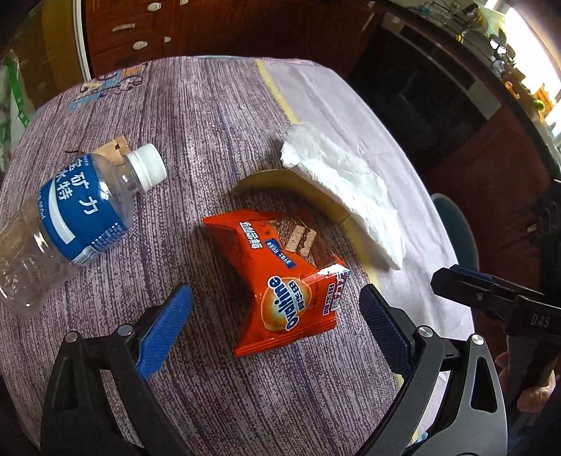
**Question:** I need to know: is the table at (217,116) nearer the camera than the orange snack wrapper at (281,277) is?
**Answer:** No

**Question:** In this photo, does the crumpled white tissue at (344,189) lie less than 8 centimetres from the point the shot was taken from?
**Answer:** No

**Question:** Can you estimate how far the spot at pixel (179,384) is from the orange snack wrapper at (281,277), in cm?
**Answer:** 10.3

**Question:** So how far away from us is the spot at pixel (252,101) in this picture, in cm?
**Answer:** 23.3

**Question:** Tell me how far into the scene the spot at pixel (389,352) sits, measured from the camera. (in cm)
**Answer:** 7.0

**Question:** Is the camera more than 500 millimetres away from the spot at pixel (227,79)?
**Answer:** No

